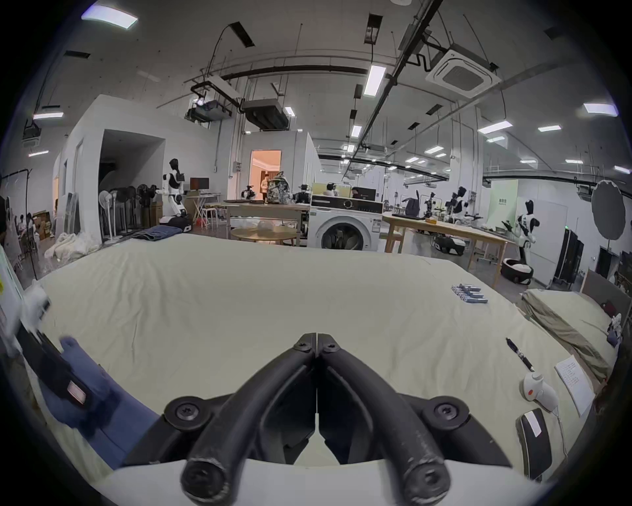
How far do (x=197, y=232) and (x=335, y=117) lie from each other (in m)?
6.152

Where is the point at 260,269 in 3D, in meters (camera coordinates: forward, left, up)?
(0.660, 0.203, -0.060)

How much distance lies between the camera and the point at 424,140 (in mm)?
5929

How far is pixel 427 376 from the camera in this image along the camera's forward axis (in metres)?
0.256

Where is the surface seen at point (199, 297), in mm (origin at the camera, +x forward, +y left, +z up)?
(437, 316, -120)

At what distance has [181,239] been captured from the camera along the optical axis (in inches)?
35.02

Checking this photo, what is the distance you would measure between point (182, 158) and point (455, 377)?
6258mm

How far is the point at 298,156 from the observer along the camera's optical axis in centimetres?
580.9

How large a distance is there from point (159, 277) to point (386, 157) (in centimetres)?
820.0

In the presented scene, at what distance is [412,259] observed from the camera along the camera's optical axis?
0.929 meters

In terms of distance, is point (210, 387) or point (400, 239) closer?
point (210, 387)

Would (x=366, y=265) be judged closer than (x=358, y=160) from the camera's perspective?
Yes

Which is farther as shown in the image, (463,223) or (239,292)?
(463,223)

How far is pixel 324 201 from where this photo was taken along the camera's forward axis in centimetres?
142.9

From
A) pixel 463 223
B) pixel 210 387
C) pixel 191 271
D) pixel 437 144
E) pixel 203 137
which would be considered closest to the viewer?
pixel 210 387

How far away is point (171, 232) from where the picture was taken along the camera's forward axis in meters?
0.930

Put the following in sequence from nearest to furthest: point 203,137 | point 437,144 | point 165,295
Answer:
point 165,295
point 203,137
point 437,144

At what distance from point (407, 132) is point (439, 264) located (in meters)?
7.716

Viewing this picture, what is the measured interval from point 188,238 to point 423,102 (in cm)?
763.3

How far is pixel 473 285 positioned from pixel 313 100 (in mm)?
7398

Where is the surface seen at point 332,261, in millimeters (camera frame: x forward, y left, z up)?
(822, -73, -35)

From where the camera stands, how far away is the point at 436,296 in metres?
0.549

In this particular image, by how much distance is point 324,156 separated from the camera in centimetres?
694.9
